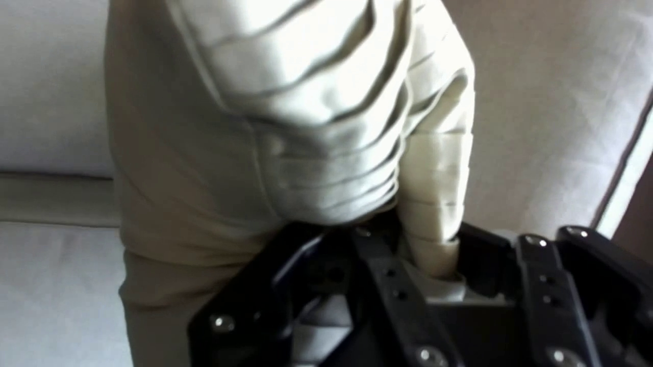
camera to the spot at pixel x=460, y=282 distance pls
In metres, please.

Approx. 0.128 metres

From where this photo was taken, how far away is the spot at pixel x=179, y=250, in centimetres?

Approx. 11.9 centimetres

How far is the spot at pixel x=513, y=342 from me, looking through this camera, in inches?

Approx. 3.2 inches

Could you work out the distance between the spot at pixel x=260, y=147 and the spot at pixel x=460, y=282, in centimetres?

Approx. 8.2 centimetres

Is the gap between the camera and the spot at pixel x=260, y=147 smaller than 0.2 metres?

Yes

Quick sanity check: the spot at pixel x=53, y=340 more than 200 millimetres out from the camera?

Yes

